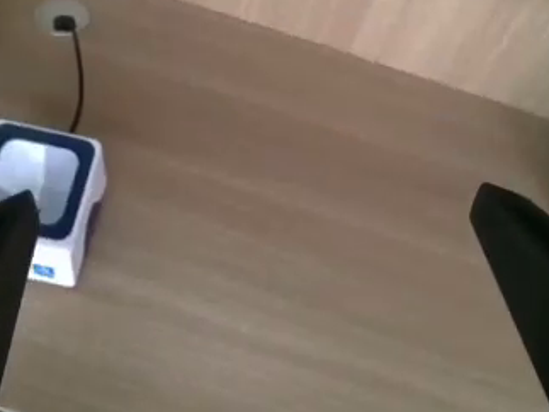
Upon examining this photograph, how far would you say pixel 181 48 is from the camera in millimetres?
557

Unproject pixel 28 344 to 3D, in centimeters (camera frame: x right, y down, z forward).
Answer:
(-18.6, 10.4, 39.2)

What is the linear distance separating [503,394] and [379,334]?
0.11 meters

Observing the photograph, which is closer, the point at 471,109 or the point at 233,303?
the point at 233,303

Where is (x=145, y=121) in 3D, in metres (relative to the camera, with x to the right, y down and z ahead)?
(-0.122, -0.078, 0.510)

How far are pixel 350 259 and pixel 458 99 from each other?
0.24 metres

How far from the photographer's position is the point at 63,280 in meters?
0.42

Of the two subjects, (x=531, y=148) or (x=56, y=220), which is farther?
(x=531, y=148)

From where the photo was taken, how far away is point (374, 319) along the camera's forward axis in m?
0.47

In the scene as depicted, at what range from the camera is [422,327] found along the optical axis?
1.586 feet

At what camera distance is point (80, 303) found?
0.42 meters

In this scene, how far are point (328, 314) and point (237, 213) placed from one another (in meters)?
0.12

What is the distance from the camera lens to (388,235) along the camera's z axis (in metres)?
0.52

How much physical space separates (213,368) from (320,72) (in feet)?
1.06

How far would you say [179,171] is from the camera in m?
0.49

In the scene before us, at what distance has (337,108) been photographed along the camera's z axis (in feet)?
1.87

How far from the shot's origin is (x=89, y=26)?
54.6 centimetres

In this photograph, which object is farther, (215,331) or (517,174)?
(517,174)

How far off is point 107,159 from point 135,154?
0.082ft

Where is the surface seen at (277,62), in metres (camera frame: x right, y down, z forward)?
(0.001, -0.146, 0.576)

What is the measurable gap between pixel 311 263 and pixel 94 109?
0.24 meters
